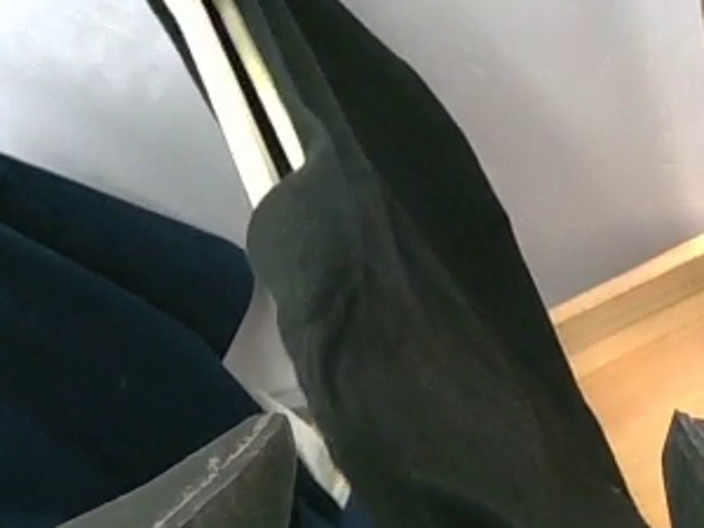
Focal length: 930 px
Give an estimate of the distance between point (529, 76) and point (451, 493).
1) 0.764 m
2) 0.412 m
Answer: 2
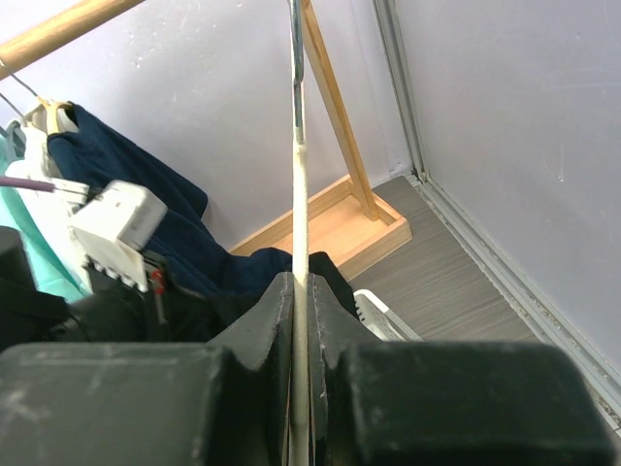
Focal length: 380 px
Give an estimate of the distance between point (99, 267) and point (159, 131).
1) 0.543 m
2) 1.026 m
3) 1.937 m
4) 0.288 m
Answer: 1
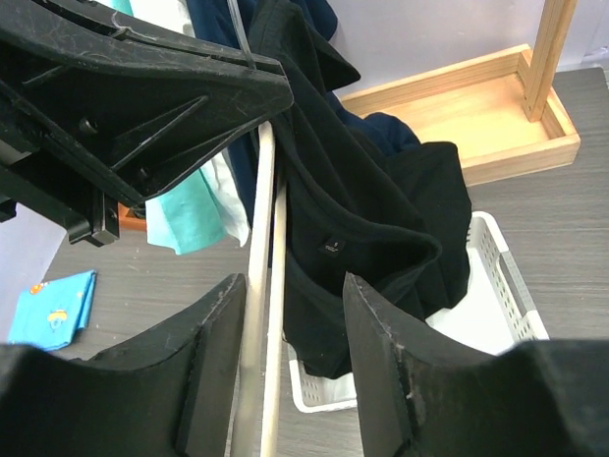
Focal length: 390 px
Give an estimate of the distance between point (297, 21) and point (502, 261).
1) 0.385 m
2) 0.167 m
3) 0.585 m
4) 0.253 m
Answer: 1
